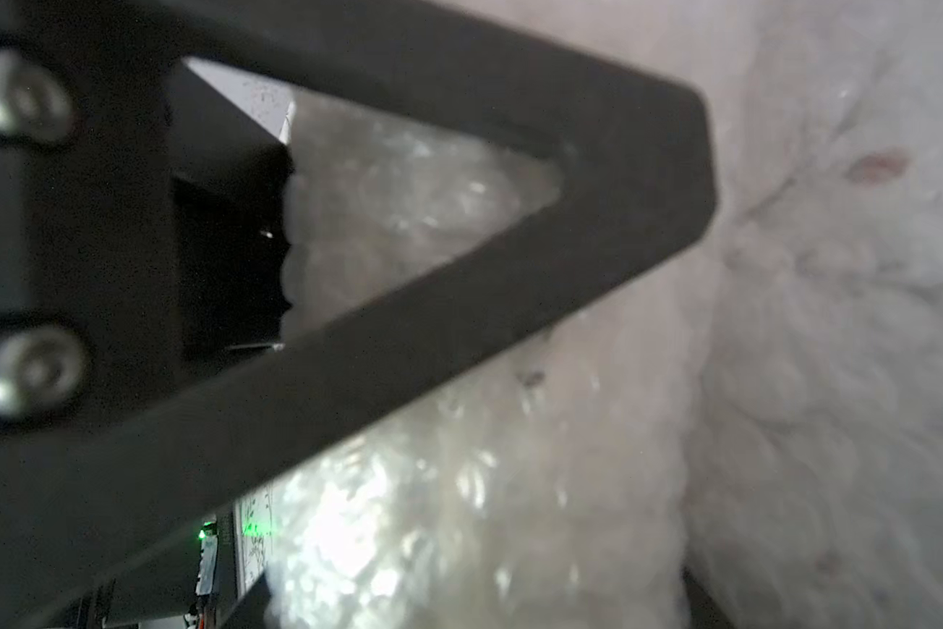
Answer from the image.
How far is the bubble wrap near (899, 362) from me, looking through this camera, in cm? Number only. 6.9
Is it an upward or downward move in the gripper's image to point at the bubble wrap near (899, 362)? up
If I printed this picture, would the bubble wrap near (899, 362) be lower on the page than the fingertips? no
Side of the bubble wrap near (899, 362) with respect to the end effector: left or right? right
